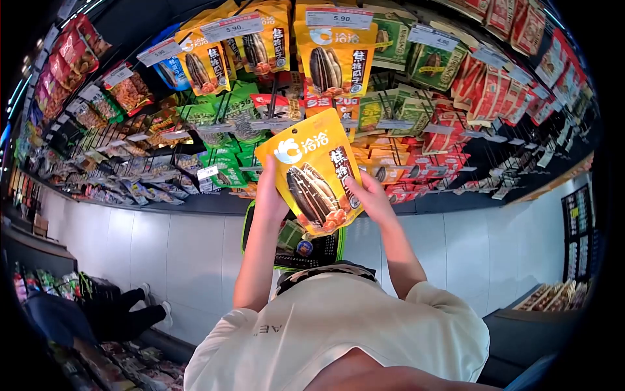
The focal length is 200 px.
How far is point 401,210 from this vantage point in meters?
1.33

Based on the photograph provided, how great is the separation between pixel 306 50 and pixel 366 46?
120mm

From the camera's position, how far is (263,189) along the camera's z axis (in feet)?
1.10

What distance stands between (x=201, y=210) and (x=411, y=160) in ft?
4.90

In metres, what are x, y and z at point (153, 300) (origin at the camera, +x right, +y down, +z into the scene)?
(-1.355, 1.056, 1.202)

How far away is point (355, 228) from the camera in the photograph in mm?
1363

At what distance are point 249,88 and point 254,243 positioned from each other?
511 mm

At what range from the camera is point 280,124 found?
0.49m

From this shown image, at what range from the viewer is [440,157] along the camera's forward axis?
2.615 feet

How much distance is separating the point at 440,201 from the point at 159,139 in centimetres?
183.3

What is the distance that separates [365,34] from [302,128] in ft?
0.73

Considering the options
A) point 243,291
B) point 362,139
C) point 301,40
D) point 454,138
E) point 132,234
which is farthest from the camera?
point 132,234

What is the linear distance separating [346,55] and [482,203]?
174.8 centimetres

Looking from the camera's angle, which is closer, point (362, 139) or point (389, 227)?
point (389, 227)

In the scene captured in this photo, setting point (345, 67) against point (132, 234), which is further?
point (132, 234)

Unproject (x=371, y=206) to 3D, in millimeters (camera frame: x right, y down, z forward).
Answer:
(129, 42, 355)

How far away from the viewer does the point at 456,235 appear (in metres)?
1.21

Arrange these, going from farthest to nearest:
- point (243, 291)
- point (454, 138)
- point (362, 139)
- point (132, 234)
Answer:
point (132, 234) → point (362, 139) → point (454, 138) → point (243, 291)

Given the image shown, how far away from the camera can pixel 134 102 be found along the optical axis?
17.50 inches

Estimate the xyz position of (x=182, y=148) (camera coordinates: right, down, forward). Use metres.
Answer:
(-0.594, -0.175, 0.857)

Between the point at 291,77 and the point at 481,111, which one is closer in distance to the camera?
the point at 481,111

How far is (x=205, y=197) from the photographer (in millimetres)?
1445

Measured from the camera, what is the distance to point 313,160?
34.3 cm
